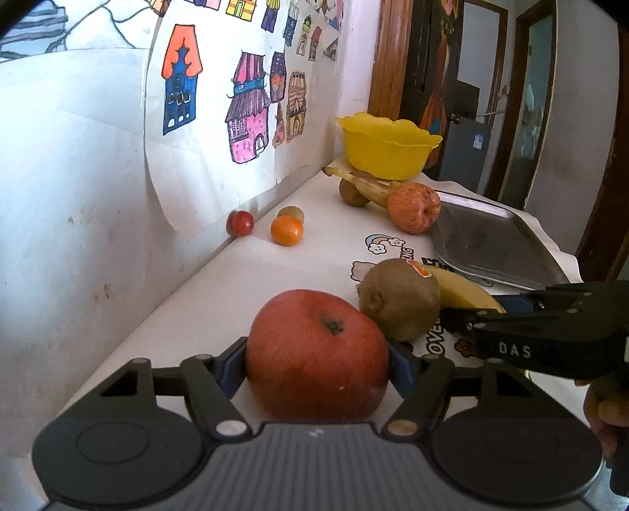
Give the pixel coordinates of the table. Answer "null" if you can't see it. (x=243, y=275)
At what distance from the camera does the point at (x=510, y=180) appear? 78.4 inches.
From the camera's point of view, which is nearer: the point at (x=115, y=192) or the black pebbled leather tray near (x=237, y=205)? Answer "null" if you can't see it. null
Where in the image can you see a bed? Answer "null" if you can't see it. null
